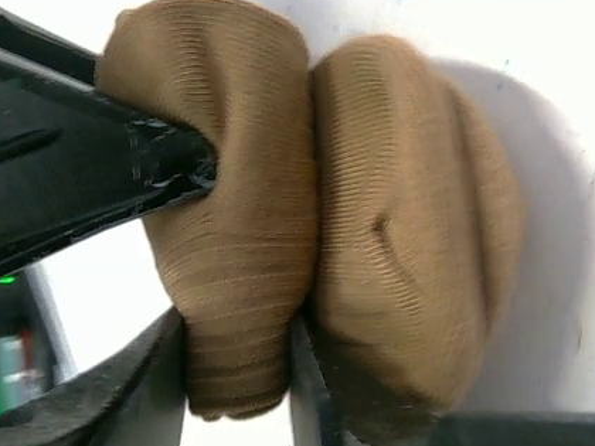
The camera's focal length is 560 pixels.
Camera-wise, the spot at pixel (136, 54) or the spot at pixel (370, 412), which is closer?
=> spot at pixel (370, 412)
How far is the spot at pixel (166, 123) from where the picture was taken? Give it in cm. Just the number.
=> 11.7
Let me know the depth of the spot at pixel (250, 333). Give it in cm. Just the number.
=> 11.8
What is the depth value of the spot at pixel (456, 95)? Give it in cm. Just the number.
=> 10.2
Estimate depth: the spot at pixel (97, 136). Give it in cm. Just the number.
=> 11.5
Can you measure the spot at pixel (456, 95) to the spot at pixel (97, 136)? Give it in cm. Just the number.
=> 7.2
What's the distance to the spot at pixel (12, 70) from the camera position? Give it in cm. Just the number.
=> 10.7
